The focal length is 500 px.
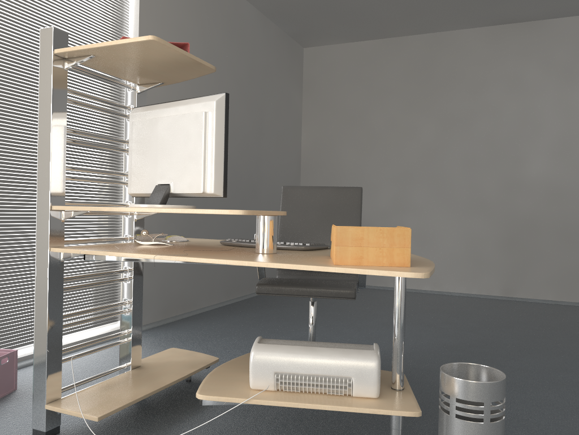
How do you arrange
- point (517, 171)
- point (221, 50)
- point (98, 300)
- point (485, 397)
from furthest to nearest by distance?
point (517, 171) → point (221, 50) → point (98, 300) → point (485, 397)

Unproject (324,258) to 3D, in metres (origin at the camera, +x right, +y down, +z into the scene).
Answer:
(0.12, 0.14, 1.70)

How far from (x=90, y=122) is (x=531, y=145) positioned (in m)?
4.42

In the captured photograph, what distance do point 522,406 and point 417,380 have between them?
0.54m

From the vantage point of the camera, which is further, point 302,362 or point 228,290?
point 228,290

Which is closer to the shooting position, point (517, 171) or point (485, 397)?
point (485, 397)

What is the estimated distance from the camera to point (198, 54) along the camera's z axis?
14.0 feet

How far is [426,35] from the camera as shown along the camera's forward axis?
5.80 m

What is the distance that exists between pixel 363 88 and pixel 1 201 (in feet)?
14.6

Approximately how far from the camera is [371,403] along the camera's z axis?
160cm

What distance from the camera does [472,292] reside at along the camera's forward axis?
18.4ft

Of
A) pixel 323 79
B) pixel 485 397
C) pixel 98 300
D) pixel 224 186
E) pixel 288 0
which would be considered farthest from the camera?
pixel 323 79

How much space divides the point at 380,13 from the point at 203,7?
1.96m

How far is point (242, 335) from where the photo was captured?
359 centimetres

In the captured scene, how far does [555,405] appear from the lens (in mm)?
2380

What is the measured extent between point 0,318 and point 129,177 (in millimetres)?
1335

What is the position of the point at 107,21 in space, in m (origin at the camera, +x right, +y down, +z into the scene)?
(-1.23, -1.32, 3.40)

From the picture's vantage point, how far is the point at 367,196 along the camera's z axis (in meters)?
6.07

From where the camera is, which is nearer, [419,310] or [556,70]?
[419,310]

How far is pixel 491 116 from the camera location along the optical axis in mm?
5523

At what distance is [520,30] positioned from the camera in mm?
5405

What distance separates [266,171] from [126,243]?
11.0ft

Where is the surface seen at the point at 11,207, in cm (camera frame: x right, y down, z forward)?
(-153, -5, 277)
